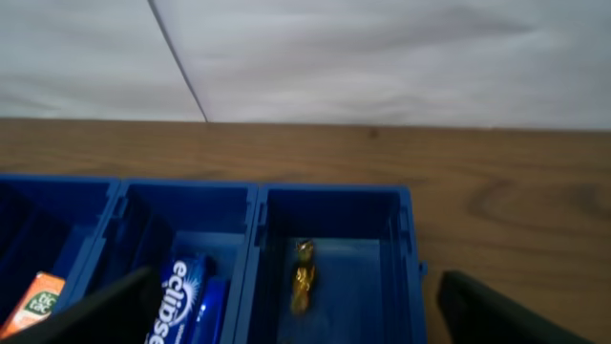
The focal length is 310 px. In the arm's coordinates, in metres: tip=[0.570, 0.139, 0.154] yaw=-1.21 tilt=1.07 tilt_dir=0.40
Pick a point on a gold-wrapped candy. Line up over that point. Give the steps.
Gold-wrapped candy: at (303, 277)
Spot straight below the gripper: (319, 331)
Gap right in the picture ≈ -0.013 m
Gap up in the picture ≈ 0.035 m
Picture right, in the arm's axes = (cos(yaw), sin(yaw)) = (cos(-1.21), sin(-1.21)) = (0.353, -0.936)
Picture up, in the arm's axes = (-sin(yaw), cos(yaw)) = (0.936, 0.353)
Move = gap right · picture right + gap up · picture up = -0.013 · (0.353, -0.936) + 0.035 · (0.936, 0.353) = (0.028, 0.025) m
New position = tip + move = (0.570, 0.139) + (0.028, 0.025) = (0.598, 0.164) m
Distance to move = √(0.028² + 0.025²) = 0.038 m
Lined up before the move (within 0.02 m)? 0.038 ≥ 0.02, so no
